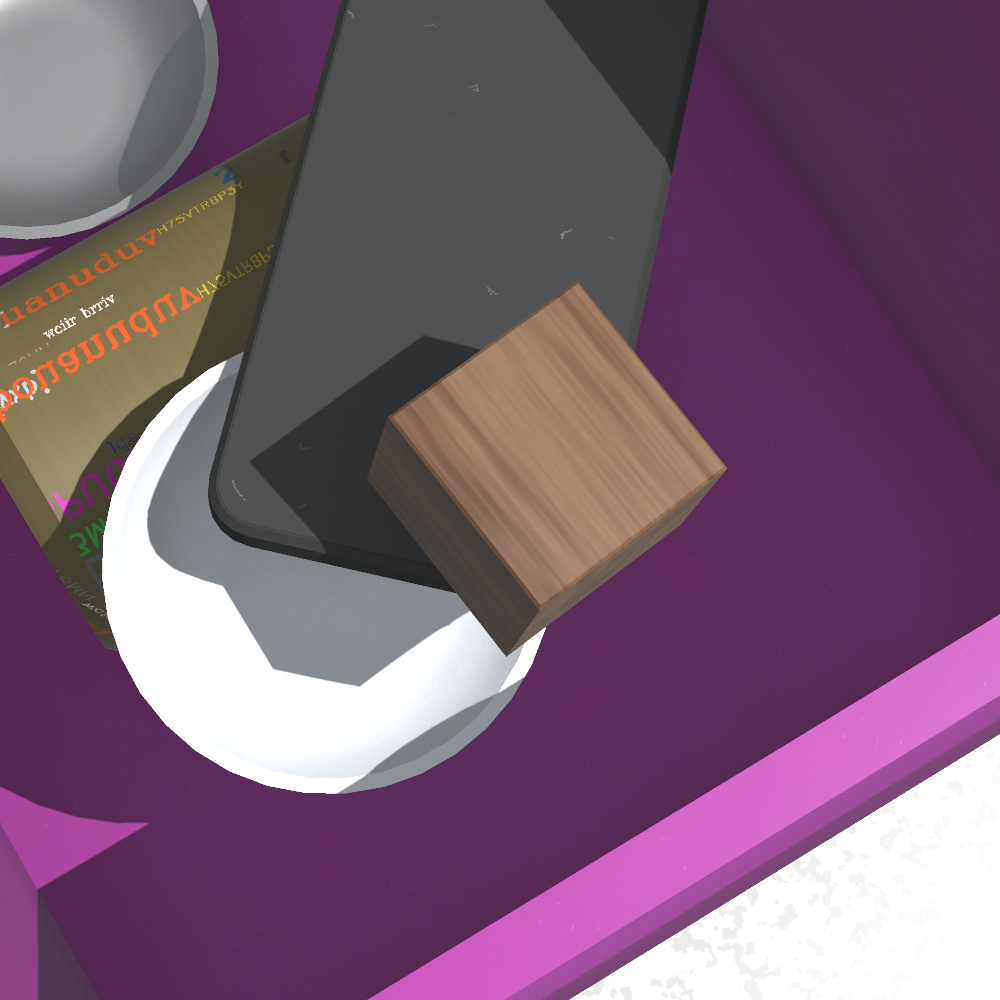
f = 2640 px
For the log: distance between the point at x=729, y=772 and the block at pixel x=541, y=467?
approx. 16.7 centimeters

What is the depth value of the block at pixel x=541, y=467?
approx. 46.0 centimeters

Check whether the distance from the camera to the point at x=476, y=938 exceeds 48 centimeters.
no

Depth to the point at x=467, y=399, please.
approx. 46.1 centimeters

